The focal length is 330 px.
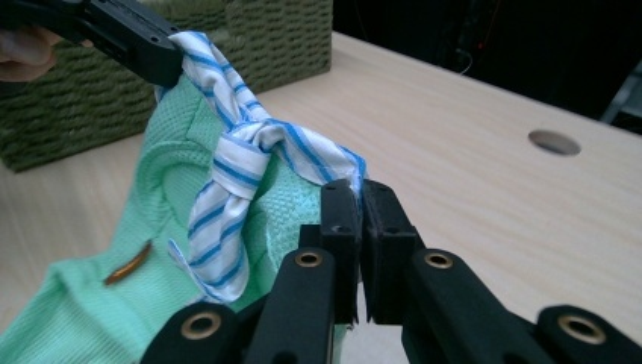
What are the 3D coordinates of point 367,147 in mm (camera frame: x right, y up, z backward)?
(47, 35, -327)

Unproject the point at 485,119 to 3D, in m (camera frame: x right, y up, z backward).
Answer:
(0.189, 0.073, -0.374)

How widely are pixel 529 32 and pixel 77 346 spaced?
1.624m

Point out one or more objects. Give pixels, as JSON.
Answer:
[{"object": "striped tie", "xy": [218, 234]}]

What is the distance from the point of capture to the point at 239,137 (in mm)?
105

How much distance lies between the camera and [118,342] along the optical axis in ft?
0.576

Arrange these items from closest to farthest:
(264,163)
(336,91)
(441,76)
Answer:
1. (264,163)
2. (336,91)
3. (441,76)

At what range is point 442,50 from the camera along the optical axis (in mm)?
1557

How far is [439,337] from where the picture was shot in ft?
0.180

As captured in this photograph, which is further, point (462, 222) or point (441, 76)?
point (441, 76)

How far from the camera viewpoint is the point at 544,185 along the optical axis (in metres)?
0.287

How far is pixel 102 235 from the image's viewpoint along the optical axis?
0.238 m

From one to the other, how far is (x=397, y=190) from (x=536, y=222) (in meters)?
0.109

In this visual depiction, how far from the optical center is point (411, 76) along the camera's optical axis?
1.510 ft

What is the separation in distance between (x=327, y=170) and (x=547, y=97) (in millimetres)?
1539

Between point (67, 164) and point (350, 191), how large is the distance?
1.045ft

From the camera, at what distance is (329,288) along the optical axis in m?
0.060

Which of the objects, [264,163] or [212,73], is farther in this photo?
[212,73]
